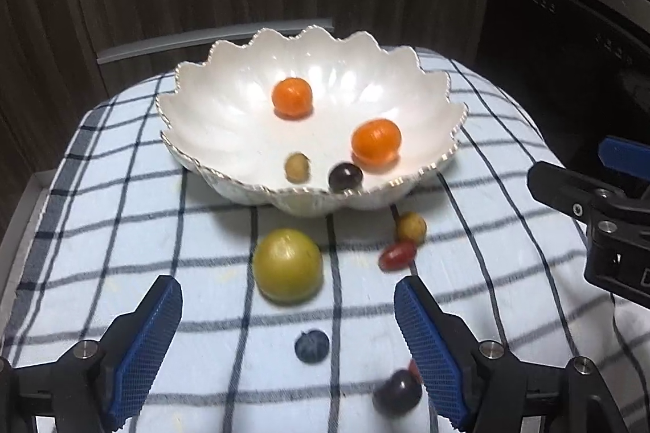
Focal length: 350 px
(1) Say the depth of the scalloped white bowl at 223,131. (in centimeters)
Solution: 35.9 centimeters
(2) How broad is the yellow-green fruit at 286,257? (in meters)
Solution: 0.045 meters
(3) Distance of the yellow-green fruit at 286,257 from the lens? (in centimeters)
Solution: 21.6 centimeters
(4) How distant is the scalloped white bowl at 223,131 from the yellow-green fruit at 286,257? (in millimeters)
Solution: 188 millimeters
